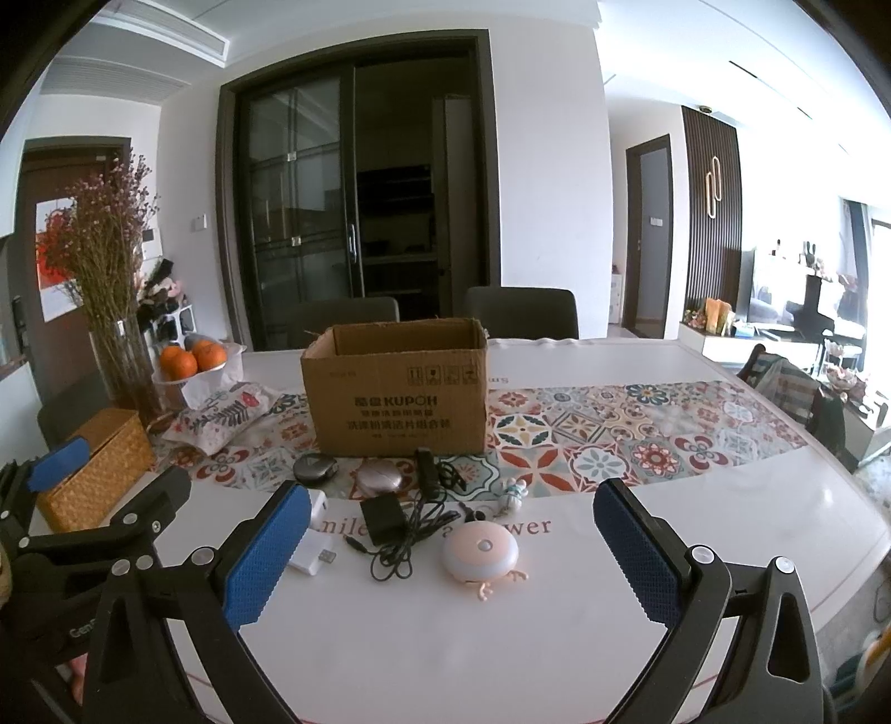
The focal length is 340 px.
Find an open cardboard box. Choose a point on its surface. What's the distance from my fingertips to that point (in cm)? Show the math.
Where the fingertips would meet: at (453, 478), depth ≈ 12.9 cm
Open cardboard box: at (396, 390), depth ≈ 40.5 cm
Forward = object depth - fingertip depth = 40.5 - 12.9 = 27.6 cm
Right of the fingertips ≈ -6.6 cm
Down from the fingertips ≈ -2.8 cm
Distance = √(forward² + right² + down²) = √(27.6² + (-6.6)² + (-2.8)²) = 28.5 cm
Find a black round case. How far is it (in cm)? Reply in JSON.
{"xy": [316, 469], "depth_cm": 39.4}
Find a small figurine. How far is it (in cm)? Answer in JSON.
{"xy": [515, 493], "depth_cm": 34.8}
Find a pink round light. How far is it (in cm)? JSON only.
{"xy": [480, 553], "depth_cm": 27.0}
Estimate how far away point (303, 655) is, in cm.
19.7
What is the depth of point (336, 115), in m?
1.339
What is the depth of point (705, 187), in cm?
186.5
